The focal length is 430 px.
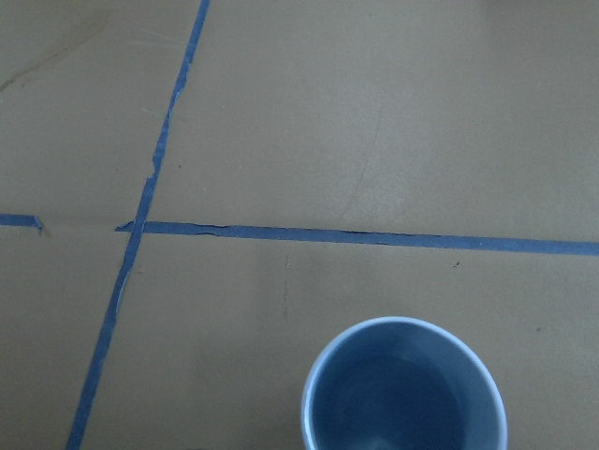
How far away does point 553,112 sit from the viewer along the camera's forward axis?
1.176ft

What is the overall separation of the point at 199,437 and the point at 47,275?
0.17 m

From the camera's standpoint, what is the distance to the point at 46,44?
1.475ft

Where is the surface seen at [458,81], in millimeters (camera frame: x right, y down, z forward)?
(139, -126, 383)

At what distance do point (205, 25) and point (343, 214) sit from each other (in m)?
0.26

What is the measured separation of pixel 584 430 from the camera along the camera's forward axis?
0.25 metres

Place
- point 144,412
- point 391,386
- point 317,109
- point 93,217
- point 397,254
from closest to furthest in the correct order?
point 391,386 < point 144,412 < point 397,254 < point 93,217 < point 317,109

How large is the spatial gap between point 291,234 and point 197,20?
26.9cm

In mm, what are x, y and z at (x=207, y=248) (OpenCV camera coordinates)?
(-71, 19, 328)

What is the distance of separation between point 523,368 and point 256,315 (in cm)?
17.5

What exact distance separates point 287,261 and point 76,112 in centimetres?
25.4

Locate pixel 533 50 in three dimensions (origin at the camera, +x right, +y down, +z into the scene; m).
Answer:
(0.211, -0.157, 0.392)

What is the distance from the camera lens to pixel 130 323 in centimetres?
30.6

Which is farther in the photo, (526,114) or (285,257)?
(526,114)

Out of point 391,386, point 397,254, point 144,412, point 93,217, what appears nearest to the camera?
point 391,386

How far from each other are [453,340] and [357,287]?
0.12 meters

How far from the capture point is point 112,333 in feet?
1.00

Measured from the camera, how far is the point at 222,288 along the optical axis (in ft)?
1.02

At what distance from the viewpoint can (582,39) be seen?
392mm

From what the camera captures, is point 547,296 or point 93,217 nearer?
point 547,296

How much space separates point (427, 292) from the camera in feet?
0.98

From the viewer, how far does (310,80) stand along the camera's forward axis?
0.40 metres

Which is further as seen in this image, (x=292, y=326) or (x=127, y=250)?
(x=127, y=250)
